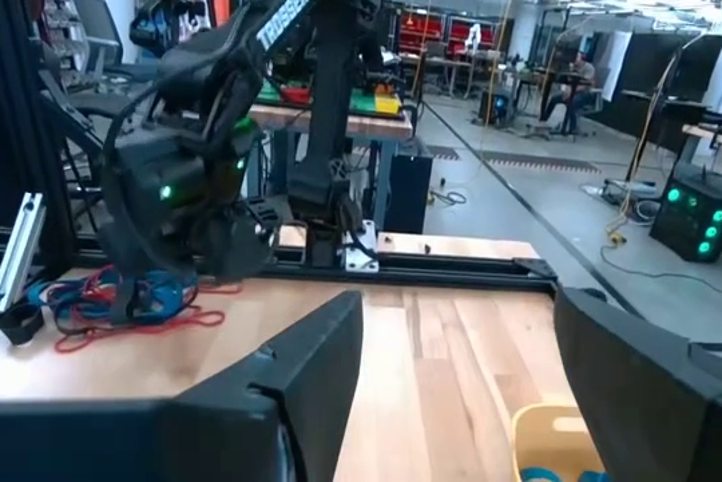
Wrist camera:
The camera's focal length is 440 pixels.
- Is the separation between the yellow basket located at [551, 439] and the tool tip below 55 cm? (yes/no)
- yes
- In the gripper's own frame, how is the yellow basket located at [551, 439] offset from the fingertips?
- 11.2 cm right, 24.4 cm down and 19.7 cm forward
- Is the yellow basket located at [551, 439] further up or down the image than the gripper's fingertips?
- down
